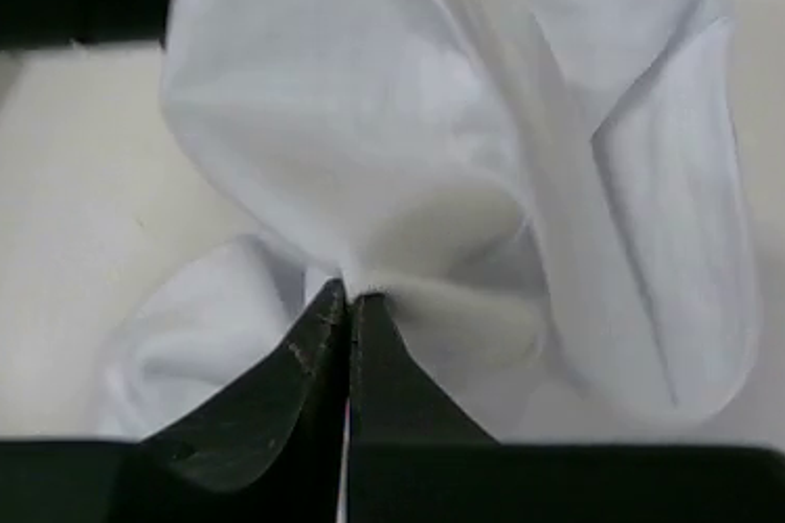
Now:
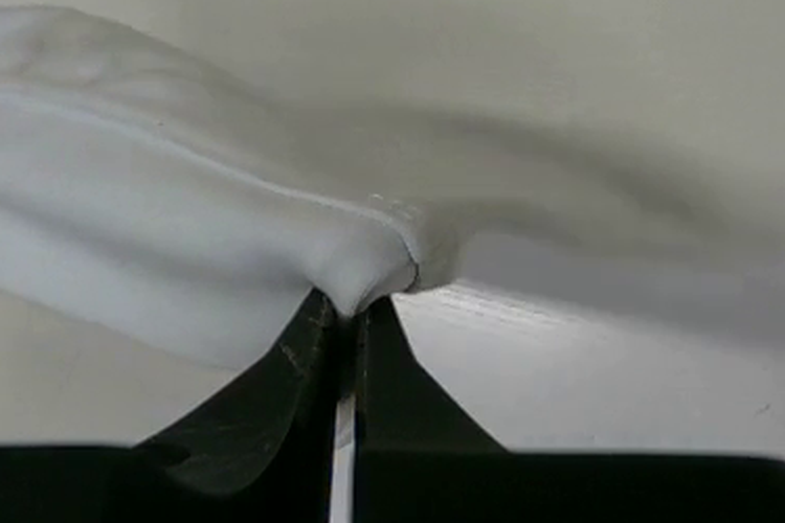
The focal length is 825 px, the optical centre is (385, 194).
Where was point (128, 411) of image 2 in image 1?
hidden
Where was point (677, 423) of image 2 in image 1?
out of view
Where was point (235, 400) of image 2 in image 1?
on the gripper
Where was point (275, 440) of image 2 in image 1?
on the gripper
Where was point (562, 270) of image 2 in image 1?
out of view
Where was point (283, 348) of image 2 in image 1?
on the gripper
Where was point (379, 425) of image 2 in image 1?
on the gripper
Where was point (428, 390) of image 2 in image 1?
on the gripper
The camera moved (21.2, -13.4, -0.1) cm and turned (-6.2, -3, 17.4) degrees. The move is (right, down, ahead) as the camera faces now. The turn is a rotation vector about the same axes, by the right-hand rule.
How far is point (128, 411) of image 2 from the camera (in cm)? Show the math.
Match in image 1: hidden, so can't triangulate
Depth by eye ≈ 55.3 cm
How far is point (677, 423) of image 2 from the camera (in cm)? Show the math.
Match in image 1: out of view, so can't triangulate
Depth by eye ≈ 42.4 cm
